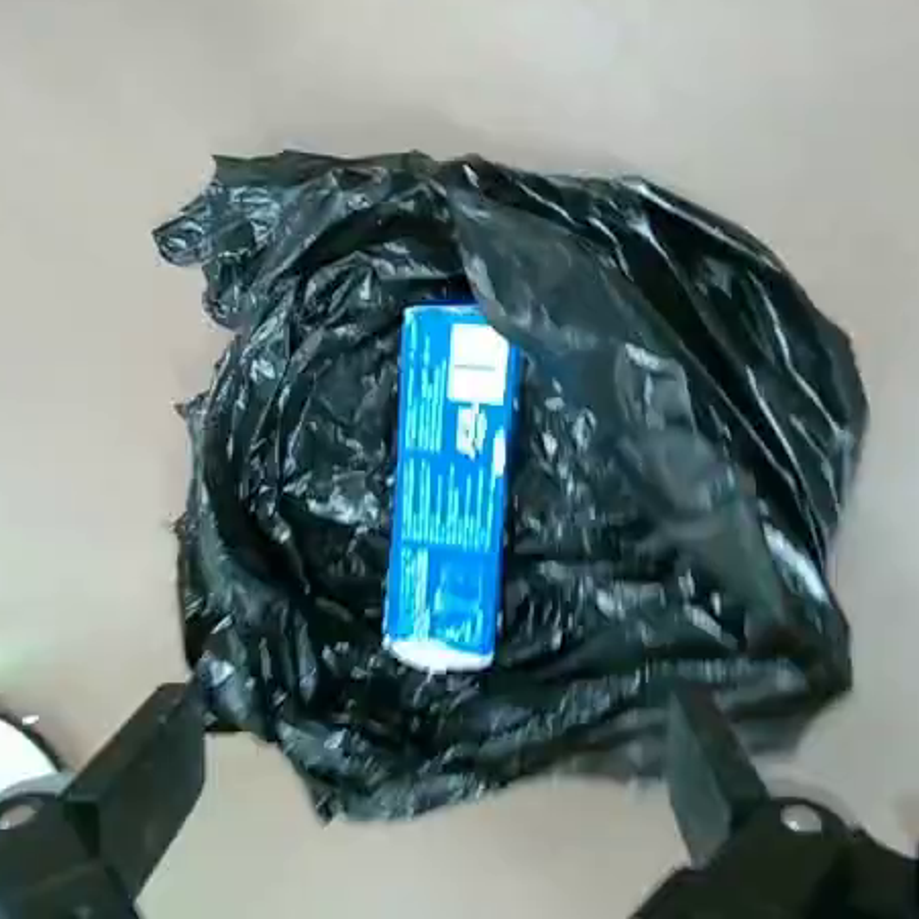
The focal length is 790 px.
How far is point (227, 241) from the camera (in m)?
0.43
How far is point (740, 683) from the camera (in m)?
0.41
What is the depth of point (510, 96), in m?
0.39
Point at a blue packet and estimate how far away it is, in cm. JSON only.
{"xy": [449, 481], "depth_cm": 38.1}
